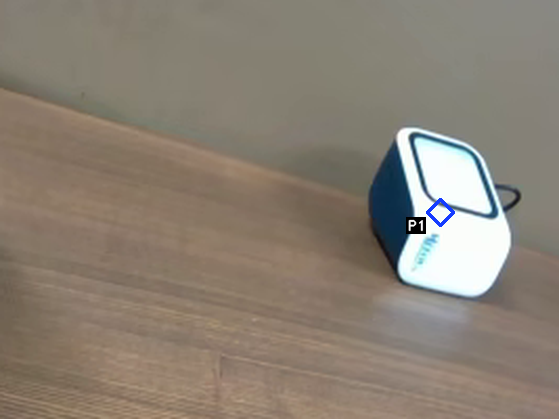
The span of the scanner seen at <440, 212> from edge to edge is 12 centimetres.
